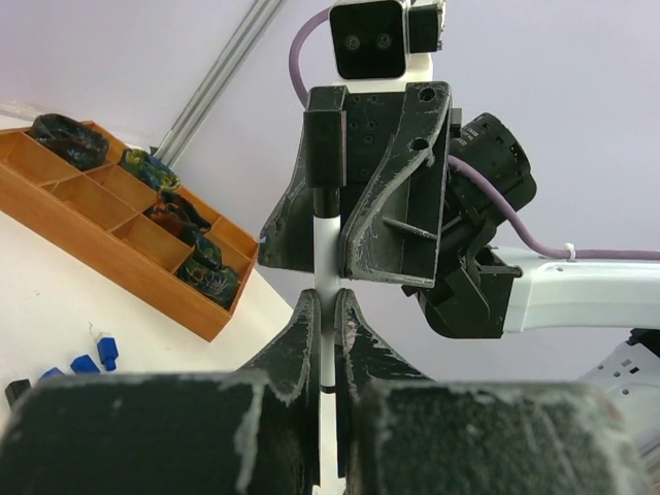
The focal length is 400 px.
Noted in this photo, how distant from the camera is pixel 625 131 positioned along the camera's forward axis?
2.049 ft

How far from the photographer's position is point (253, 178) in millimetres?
829

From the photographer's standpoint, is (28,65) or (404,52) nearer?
(404,52)

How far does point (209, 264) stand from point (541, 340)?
1.831 ft

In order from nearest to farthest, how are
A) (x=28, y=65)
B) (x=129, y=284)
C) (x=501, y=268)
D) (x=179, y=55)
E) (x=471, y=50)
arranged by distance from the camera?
(x=501, y=268) < (x=129, y=284) < (x=28, y=65) < (x=471, y=50) < (x=179, y=55)

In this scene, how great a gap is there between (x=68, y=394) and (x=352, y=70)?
237 mm

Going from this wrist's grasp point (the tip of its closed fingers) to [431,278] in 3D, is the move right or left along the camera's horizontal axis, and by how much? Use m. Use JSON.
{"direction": "right", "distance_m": 0.047}

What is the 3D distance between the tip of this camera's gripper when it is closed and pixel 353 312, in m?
0.032

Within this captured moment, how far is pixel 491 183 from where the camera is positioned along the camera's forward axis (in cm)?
27.5

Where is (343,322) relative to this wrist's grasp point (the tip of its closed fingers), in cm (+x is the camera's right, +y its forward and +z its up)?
(0.4, -4.1, -0.1)

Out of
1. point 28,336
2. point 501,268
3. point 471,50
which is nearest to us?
point 501,268

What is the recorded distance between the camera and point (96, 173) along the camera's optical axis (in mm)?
552

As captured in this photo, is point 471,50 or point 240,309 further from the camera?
point 471,50

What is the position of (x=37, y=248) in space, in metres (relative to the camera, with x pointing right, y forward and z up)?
(-0.327, 0.435, -0.001)

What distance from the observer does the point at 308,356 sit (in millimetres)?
87

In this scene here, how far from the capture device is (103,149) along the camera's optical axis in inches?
21.42

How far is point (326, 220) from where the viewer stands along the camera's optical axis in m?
0.131

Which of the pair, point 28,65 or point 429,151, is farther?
point 28,65

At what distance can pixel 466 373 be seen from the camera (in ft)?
2.374

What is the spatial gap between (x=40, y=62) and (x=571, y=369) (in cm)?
95.5

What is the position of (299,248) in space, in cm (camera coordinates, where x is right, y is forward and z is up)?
(-1.4, 15.9, 0.0)

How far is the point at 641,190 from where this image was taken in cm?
62.3

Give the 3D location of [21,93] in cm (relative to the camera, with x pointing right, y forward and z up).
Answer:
(-46.2, 58.3, 22.5)

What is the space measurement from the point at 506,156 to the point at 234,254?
471mm

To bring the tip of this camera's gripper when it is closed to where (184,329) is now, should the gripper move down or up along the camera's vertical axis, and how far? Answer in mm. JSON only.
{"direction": "down", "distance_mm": 83}

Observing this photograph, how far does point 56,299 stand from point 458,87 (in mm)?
664

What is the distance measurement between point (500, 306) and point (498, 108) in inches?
19.41
